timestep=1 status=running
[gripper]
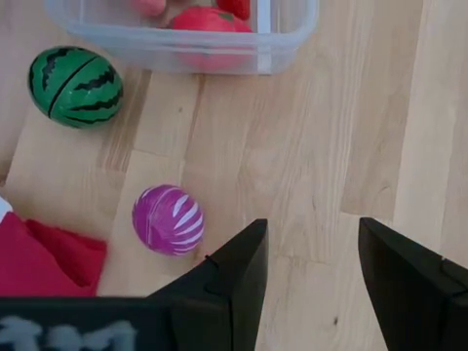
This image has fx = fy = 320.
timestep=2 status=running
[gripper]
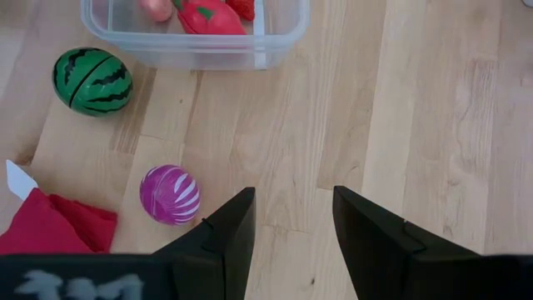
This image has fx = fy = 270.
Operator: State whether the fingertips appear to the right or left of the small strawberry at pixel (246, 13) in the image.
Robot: right
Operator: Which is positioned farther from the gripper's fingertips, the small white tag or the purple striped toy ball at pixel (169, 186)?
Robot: small white tag
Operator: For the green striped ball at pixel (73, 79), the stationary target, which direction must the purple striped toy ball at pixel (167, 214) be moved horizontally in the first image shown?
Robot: left
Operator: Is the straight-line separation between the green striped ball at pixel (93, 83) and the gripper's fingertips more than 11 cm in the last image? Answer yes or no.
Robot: Yes.
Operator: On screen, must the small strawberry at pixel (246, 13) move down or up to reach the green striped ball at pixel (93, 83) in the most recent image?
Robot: down
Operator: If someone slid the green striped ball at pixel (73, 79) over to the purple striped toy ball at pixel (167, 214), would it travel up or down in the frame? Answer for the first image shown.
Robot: down
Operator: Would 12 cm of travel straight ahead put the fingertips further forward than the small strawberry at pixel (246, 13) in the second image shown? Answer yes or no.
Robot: No.
